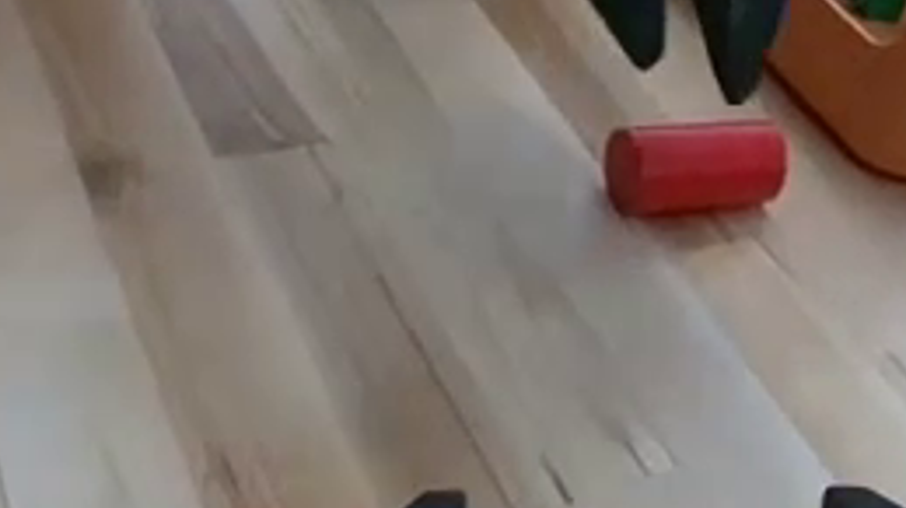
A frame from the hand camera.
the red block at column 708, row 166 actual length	6 cm.
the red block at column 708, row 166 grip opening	3 cm.
